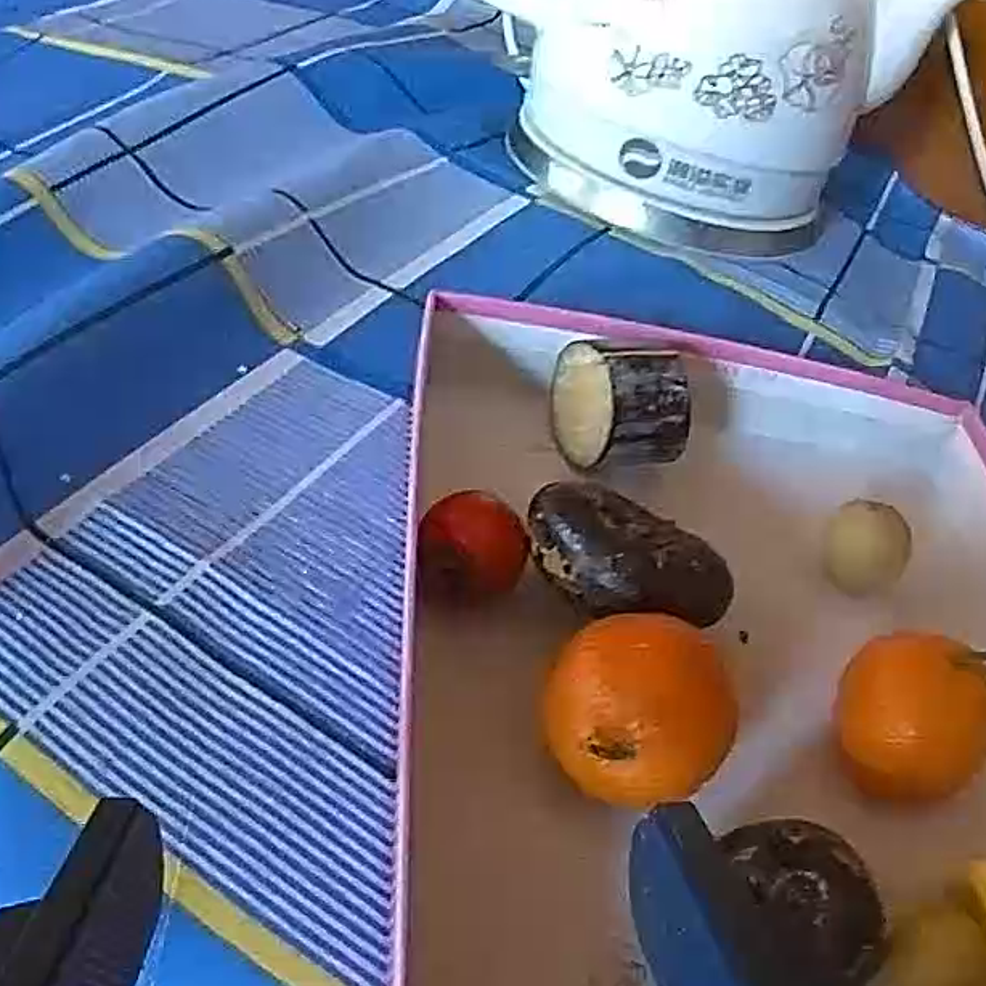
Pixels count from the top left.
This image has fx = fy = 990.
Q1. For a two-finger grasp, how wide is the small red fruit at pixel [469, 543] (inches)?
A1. 1

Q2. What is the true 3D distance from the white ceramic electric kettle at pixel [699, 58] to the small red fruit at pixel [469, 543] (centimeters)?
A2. 25

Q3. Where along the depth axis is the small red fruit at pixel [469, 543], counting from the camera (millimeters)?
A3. 220

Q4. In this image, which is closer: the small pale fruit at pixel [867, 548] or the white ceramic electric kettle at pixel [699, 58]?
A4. small pale fruit

